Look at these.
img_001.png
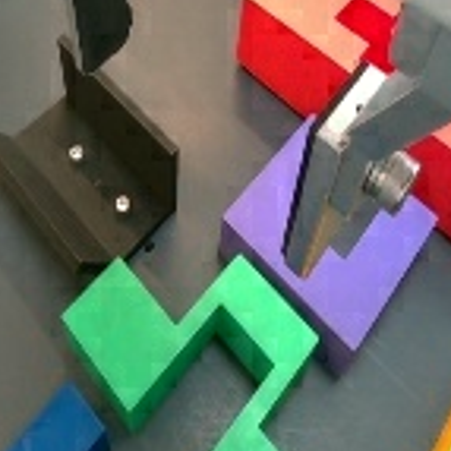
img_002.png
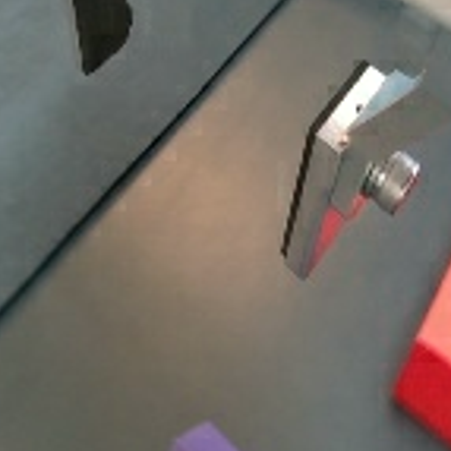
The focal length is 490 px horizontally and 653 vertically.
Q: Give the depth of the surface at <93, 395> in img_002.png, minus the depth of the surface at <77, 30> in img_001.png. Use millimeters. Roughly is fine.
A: 130 millimetres
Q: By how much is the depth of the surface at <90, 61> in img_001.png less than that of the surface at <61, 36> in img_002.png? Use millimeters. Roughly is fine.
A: 180 millimetres
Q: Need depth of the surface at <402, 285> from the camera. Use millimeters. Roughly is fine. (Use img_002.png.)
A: about 338 millimetres
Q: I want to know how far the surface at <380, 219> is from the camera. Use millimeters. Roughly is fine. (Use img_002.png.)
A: about 365 millimetres
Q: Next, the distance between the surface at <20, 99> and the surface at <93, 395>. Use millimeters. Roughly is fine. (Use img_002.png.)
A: about 164 millimetres
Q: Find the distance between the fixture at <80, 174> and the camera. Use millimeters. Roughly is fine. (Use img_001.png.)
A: about 349 millimetres
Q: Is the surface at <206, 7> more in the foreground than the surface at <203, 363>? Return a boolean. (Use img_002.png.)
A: false
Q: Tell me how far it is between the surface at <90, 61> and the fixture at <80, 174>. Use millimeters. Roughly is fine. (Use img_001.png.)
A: about 183 millimetres
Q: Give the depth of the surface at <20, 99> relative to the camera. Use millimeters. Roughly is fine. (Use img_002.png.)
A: about 334 millimetres
